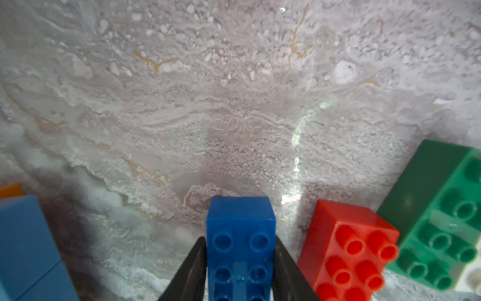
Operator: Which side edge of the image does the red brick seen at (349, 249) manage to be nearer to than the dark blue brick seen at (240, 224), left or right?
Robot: Right.
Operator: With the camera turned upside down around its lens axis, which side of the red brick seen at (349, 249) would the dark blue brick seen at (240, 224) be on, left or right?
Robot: Right.
